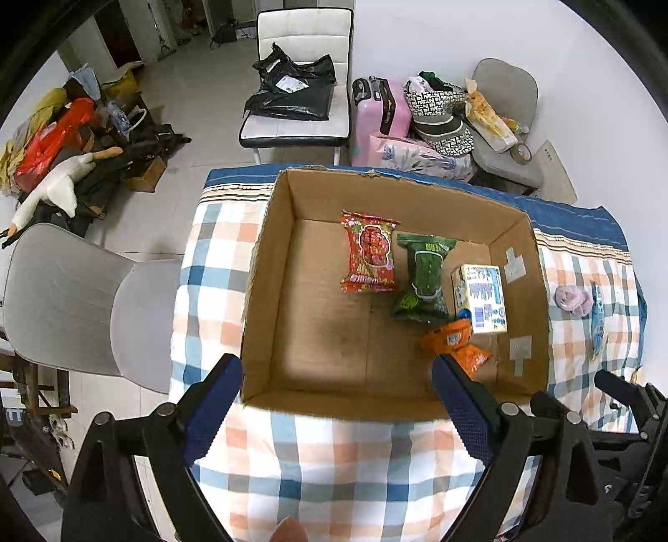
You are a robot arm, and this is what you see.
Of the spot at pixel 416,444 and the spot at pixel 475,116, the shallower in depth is the spot at pixel 416,444.
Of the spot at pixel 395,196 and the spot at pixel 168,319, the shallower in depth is the spot at pixel 395,196.
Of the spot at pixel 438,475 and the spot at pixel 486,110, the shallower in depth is the spot at pixel 438,475.
